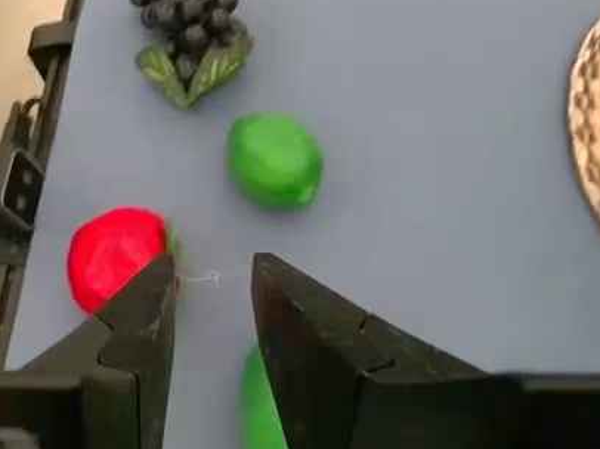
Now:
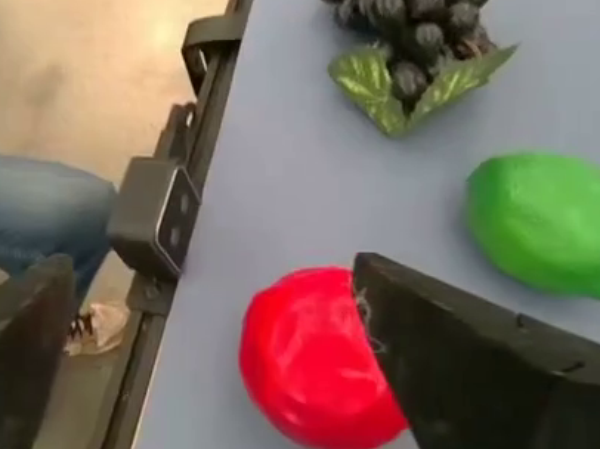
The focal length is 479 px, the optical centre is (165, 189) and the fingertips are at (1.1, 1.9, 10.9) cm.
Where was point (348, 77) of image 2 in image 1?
[149, 67]
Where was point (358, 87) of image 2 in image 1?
[157, 75]
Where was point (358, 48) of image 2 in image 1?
[155, 43]
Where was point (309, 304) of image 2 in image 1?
[105, 231]
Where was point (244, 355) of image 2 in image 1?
[69, 273]
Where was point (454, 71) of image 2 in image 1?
[213, 59]
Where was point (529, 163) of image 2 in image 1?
[255, 121]
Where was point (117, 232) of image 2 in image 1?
out of view
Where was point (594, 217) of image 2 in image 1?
[286, 154]
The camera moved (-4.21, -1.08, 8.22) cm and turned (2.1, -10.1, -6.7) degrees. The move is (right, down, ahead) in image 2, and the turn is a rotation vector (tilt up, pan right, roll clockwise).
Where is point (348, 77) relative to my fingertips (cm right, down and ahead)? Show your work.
In image 1: (149, 67)
Lens distortion: small
With the camera's turn undone = (149, 67) rotated by (-2.1, 10.1, 6.7) degrees = (247, 88)
Disparity in x = 247 − 348 = -101 px
Pixels from centre = 247 − 165 = 82 px
Depth = (focal length × move right − pixels from centre × move ahead) / disparity = (479 × (-4.21) − 82 × 8.22) / (-101) = (-2016.59 − 674.04) / (-101) = -2690.63 / (-101) = 26.6 cm
Right of the camera = (x − centre x) × depth / focal length = (348 − 165) × 26.6 / 479 = 10.2 cm
Down from the camera = (y − centre y) × depth / focal length = (77 − 189) × 26.6 / 479 = -6.2 cm
From the fingertips = (right, down, depth) − fingertips = (10.2, -6.2, 26.6) − (1.1, 1.9, 10.9) = (9.1, -8.1, 15.7) cm
Between the fingers? no
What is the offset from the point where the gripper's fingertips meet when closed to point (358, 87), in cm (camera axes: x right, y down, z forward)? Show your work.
In image 1: (157, 75)
Lens distortion: small
With the camera's turn undone = (157, 75) rotated by (-2.1, 10.1, 6.7) degrees = (254, 97)
Disparity in x = 254 − 358 = -104 px
Pixels from centre = 254 − 165 = 89 px
Depth = (focal length × move right − pixels from centre × move ahead) / disparity = (479 × (-4.21) − 89 × 8.22) / (-104) = (-2016.59 − 731.58) / (-104) = -2748.17 / (-104) = 26.4 cm
Right of the camera = (x − centre x) × depth / focal length = (358 − 165) × 26.4 / 479 = 10.6 cm
Down from the camera = (y − centre y) × depth / focal length = (87 − 189) × 26.4 / 479 = -5.6 cm
From the fingertips = (right, down, depth) − fingertips = (10.6, -5.6, 26.4) − (1.1, 1.9, 10.9) = (9.5, -7.5, 15.5) cm
Between the fingers? no
